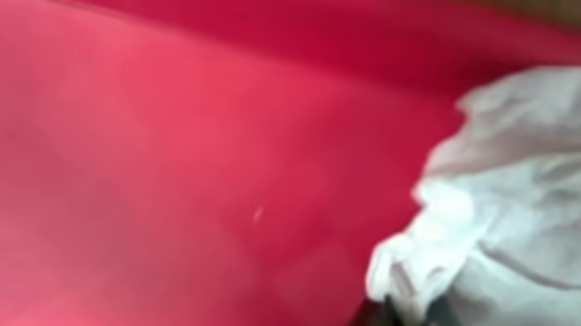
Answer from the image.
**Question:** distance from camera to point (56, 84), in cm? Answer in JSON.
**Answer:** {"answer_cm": 9.1}

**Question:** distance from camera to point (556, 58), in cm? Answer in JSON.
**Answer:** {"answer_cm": 8.6}

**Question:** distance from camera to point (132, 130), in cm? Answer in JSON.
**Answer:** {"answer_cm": 9.3}

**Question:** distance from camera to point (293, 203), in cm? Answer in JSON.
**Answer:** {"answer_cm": 9.6}

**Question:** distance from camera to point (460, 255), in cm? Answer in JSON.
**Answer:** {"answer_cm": 8.9}

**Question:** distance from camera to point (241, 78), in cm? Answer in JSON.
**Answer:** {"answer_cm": 9.0}

